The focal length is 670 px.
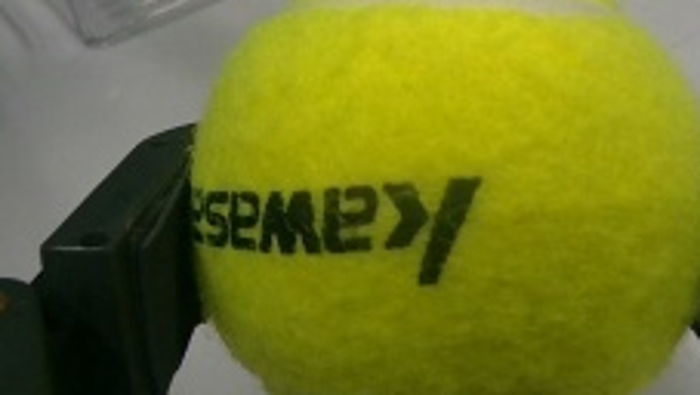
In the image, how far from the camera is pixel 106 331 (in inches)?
2.70

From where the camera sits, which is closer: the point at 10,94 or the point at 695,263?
the point at 695,263

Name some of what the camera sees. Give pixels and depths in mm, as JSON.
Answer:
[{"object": "ball", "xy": [454, 199], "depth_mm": 53}]

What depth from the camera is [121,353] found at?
0.07 metres

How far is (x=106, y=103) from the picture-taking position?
0.23 metres

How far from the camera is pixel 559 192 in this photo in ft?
0.18

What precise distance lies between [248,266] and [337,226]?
0.01m

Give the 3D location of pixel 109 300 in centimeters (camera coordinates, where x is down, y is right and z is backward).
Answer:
(1.0, -2.3, -6.7)

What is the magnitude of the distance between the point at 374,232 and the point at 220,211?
0.060 ft

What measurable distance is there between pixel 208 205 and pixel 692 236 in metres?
0.05

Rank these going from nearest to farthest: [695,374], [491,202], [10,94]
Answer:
[491,202] < [695,374] < [10,94]

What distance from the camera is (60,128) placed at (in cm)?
21.8

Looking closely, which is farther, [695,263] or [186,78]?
[186,78]

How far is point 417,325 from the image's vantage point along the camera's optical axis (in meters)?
0.06

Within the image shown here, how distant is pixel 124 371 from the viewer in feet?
0.23

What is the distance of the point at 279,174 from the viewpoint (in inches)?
2.32

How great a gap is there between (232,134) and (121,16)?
0.21 metres

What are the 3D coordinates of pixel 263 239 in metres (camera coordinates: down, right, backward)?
(0.004, -0.008, -0.061)
